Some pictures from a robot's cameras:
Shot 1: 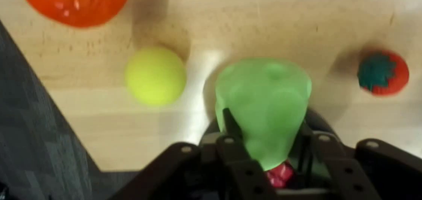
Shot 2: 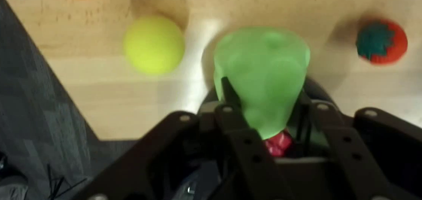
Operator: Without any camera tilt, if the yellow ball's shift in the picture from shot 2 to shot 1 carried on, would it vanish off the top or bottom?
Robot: bottom
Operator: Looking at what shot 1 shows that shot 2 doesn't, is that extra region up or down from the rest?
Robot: up
